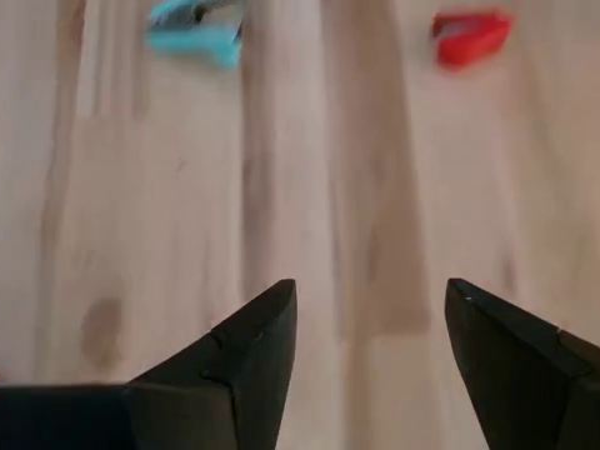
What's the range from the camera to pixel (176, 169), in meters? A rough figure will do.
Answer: 0.21m
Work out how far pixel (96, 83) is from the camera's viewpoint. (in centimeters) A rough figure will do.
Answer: 22cm
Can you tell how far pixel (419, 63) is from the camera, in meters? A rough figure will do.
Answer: 0.21m
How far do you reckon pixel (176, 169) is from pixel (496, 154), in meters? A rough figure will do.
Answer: 0.16m
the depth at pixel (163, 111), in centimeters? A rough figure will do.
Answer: 22cm
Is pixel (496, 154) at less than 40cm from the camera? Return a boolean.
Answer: true
